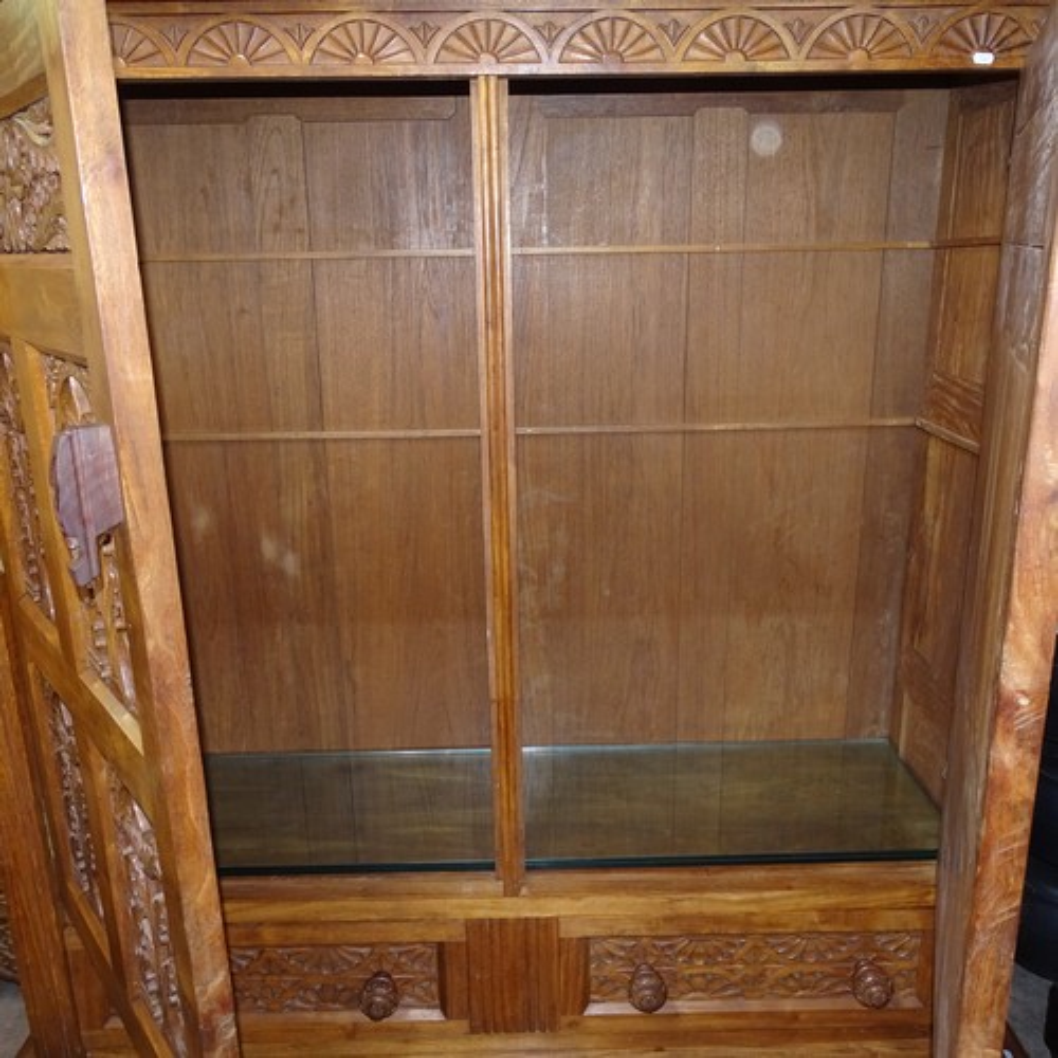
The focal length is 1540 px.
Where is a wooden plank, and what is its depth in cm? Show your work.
Pixel: (496, 470)
Edges: (489, 77), (508, 889)
Span in pixels = √((508 - 489)² + (889 - 77)²) = 812 px
True span ≈ 120.4 cm
Distance from the camera = focal length · true span / span in pixels = 1540 · 120.4 / 812 = 228.3 cm
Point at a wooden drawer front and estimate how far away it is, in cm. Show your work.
Pixel: (758, 972)
Edges: (593, 972), (923, 968)
Span in pixels = √((923 - 593)² + (972 - 968)²) = 330 px
True span ≈ 53.2 cm
Distance from the camera = focal length · true span / span in pixels = 1540 · 53.2 / 330 = 248.3 cm
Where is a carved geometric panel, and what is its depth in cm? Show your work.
Pixel: (106, 582)
Edges: (60, 358), (128, 709)
Span in pixels = √((128 - 60)² + (709 - 358)²) = 358 px
True span ≈ 44.1 cm
Distance from the camera = focal length · true span / span in pixels = 1540 · 44.1 / 358 = 189.7 cm
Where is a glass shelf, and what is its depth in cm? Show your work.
Pixel: (568, 805)
Edges: (212, 811), (929, 805)
Span in pixels = √((929 - 212)² + (811 - 805)²) = 717 px
True span ≈ 122.4 cm
Distance from the camera = focal length · true span / span in pixels = 1540 · 122.4 / 717 = 262.9 cm
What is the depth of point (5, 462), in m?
2.17
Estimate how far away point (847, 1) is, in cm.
211.1
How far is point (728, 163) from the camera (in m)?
2.69
